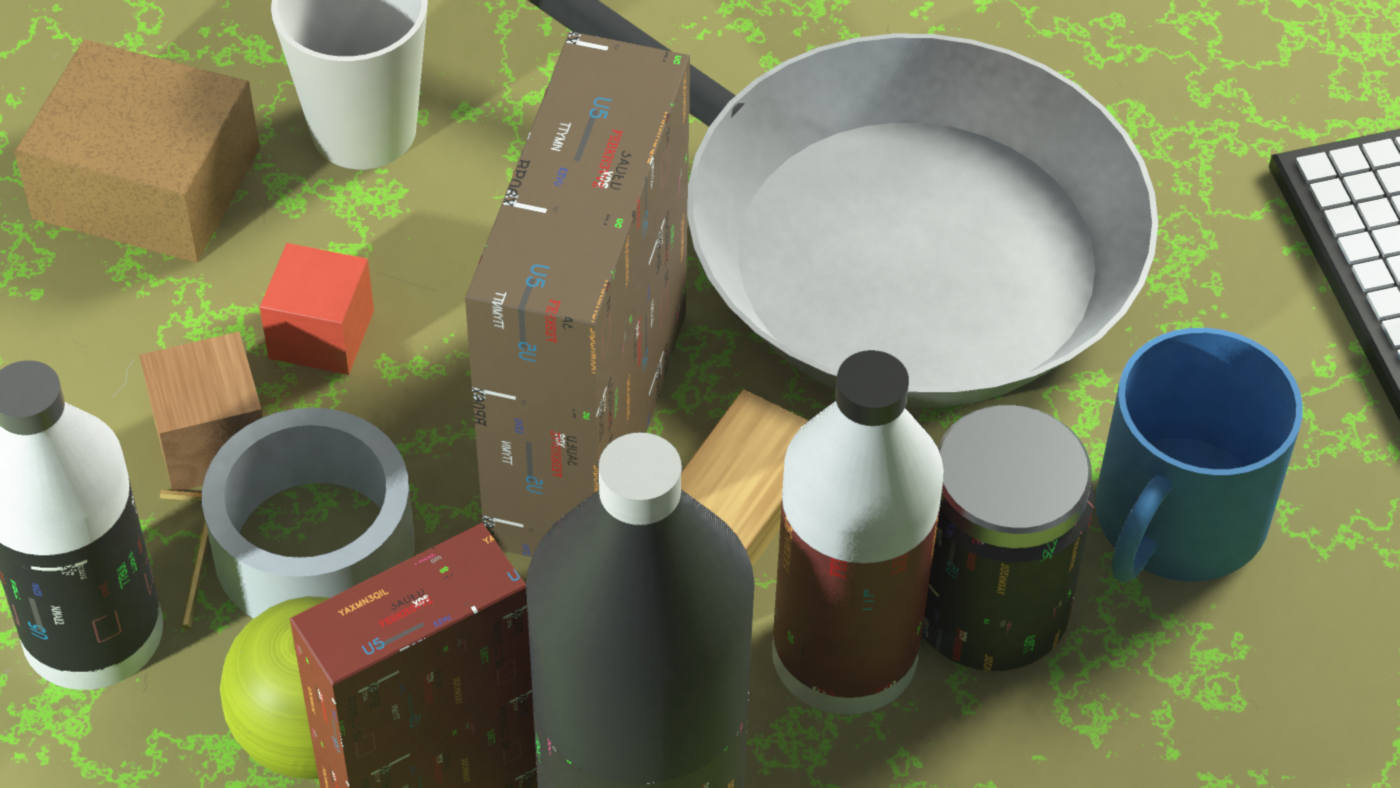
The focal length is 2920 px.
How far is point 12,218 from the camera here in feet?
5.03

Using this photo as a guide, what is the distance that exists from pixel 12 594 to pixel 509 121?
412mm

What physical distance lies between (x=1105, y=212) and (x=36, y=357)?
0.55m

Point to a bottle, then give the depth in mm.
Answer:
(856, 543), 1247 mm

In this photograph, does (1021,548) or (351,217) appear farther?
(351,217)

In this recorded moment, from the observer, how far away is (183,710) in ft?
4.45

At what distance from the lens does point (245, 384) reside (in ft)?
4.62

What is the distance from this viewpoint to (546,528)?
1.39 m

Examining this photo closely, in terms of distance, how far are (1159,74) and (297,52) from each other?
1.555 feet

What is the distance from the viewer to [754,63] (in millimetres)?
1608

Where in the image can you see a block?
(317,308)

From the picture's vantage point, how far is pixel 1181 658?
1382 mm

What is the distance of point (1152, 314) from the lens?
1.51 metres

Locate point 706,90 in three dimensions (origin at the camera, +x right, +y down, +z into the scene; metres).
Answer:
(0.003, -0.159, 1.531)

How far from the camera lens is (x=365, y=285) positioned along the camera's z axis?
4.829 feet

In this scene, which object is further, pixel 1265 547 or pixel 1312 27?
pixel 1312 27

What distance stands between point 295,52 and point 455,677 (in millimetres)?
407

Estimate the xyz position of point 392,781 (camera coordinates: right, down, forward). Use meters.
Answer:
(-0.132, 0.166, 1.252)

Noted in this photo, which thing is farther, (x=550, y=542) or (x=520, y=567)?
(x=520, y=567)
